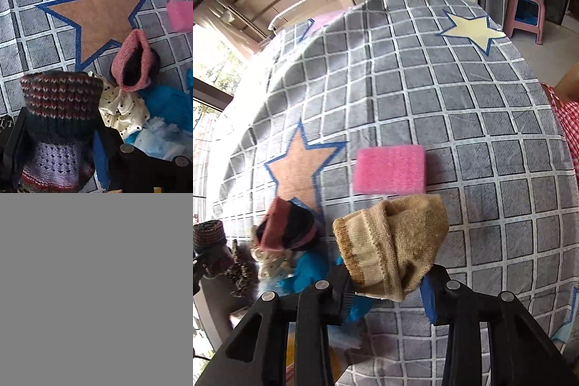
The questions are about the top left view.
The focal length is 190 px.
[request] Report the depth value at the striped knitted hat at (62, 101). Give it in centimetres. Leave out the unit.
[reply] 8.7
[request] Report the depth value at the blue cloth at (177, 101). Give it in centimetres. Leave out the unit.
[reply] 20.8
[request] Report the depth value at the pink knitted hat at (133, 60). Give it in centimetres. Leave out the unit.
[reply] 18.6
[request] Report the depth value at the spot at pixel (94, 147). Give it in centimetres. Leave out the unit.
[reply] 9.8
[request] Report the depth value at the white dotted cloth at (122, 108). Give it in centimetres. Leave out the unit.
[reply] 18.8
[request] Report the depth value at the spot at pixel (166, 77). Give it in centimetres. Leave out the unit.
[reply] 25.2
